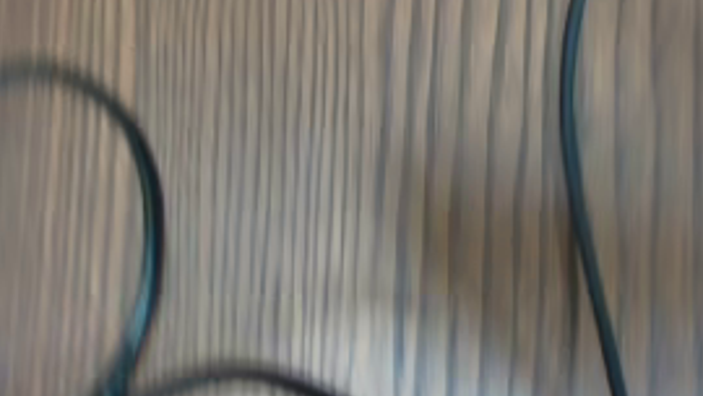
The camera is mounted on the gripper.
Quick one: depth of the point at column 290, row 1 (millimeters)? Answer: About 259 millimeters.
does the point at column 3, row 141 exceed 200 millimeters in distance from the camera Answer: Yes.
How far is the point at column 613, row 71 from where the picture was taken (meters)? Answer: About 0.234 meters.
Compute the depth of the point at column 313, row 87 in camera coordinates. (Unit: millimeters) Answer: About 258 millimeters.
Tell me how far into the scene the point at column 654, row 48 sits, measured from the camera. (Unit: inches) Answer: About 9.1 inches.
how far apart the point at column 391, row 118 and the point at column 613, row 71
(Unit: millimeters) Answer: About 65 millimeters.
